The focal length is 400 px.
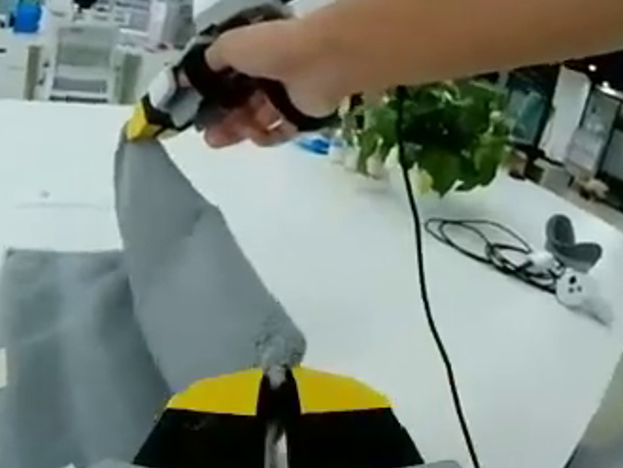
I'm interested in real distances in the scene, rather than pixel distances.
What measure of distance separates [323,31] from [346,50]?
0.018 m

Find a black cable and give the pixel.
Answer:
(425, 302)

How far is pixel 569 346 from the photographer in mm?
495

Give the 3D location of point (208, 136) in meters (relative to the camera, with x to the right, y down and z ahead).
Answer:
(-0.084, -0.079, 0.314)

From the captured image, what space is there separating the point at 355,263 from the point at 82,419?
413 millimetres

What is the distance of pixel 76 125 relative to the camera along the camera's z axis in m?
0.752

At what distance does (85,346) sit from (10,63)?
99.31 inches

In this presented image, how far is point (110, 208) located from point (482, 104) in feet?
2.396

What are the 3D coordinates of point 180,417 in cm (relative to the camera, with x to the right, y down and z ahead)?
(-2.9, 4.3, 8.1)

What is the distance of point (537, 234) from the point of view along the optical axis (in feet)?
3.133

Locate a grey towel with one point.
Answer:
[199, 265]

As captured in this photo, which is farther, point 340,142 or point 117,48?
point 117,48

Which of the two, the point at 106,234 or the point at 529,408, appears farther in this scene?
the point at 106,234

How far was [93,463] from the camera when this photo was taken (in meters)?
0.204

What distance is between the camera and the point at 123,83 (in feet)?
7.993

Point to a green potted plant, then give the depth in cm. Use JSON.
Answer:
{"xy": [444, 131], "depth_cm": 76.1}

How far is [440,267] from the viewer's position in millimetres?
631

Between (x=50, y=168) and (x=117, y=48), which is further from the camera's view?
(x=117, y=48)

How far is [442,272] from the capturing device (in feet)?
2.006

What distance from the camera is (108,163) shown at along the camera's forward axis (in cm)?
63.1
